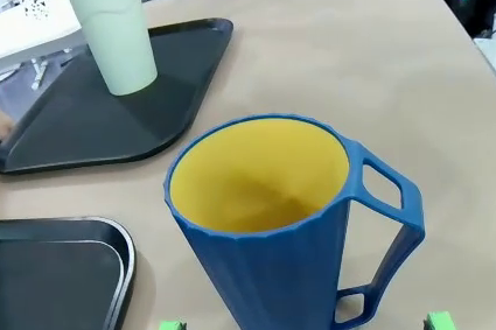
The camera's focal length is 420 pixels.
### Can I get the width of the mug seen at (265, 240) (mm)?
90 millimeters.

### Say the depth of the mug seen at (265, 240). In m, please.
0.146 meters.

